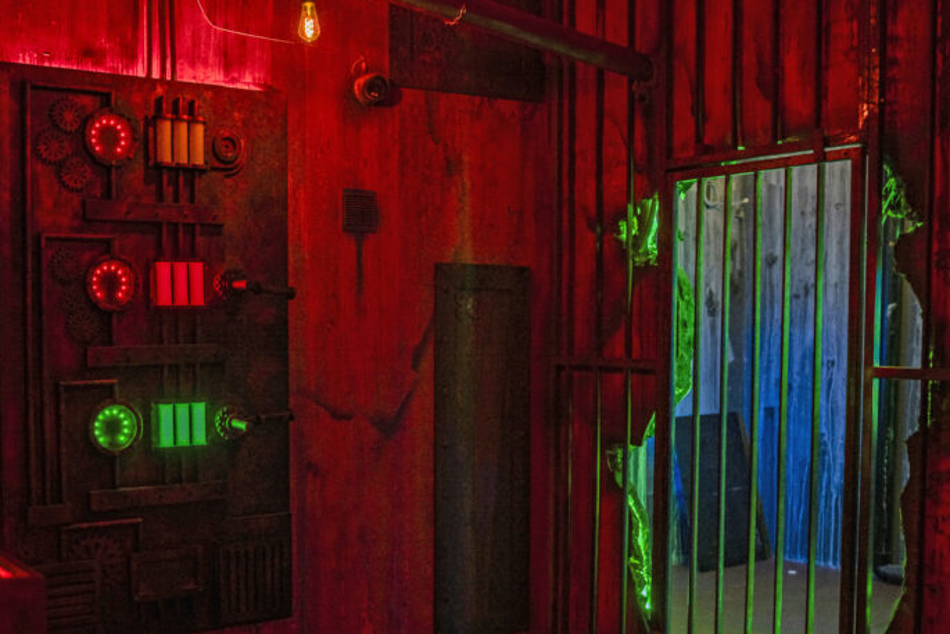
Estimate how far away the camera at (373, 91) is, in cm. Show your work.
Endpoints: (352, 90), (399, 90)
True size: about 18.2 cm
Size in pixels = 399 - 352 = 47 px
Focal length: about 1060 px
Distance = focal length * true size / size in pixels = 1060 * 18.2 / 47 = 410.5 cm
